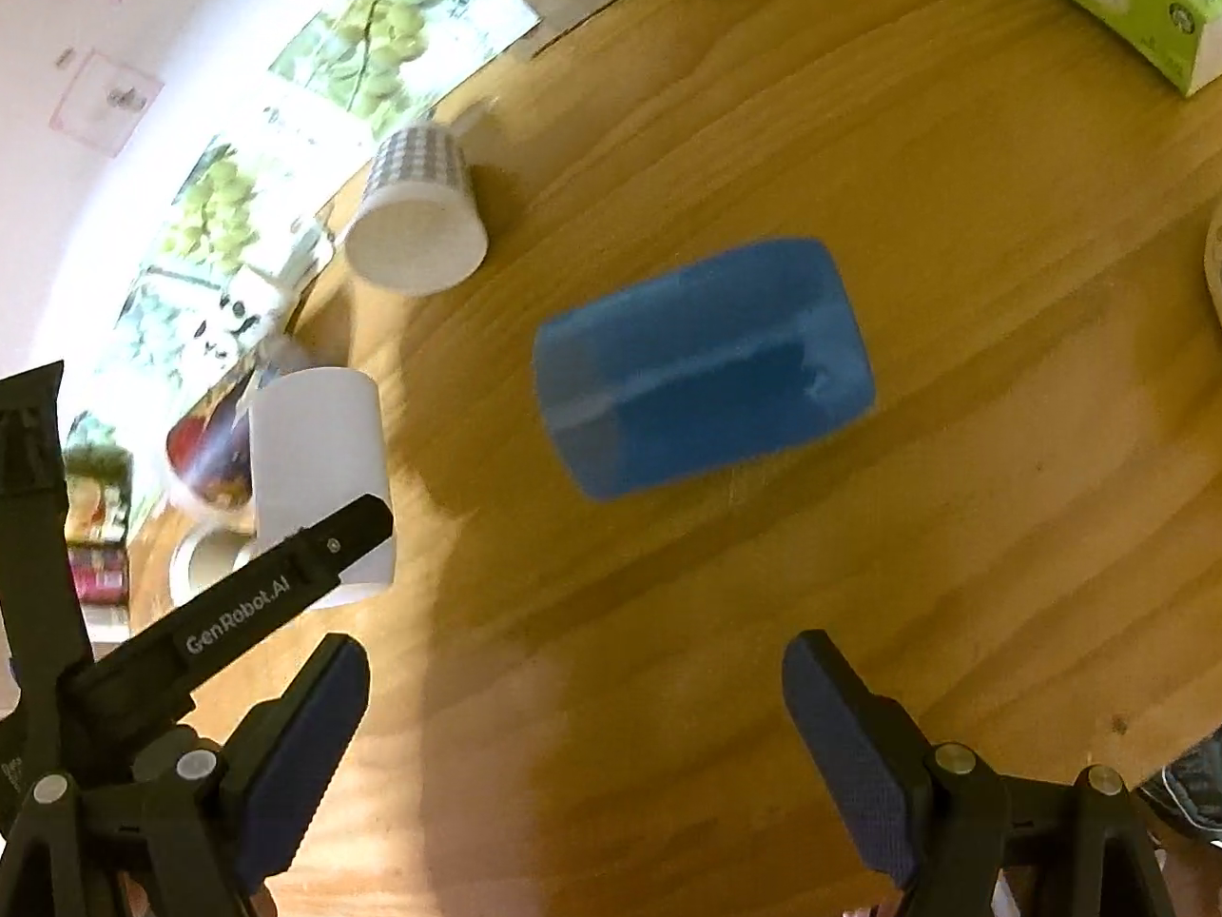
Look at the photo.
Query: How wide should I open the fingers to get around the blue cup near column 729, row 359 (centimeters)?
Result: approx. 6.3 cm
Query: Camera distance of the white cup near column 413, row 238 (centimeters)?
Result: approx. 26.3 cm
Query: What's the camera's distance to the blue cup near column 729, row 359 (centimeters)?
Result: approx. 16.2 cm
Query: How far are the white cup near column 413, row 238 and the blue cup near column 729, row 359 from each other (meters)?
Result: approx. 0.181 m
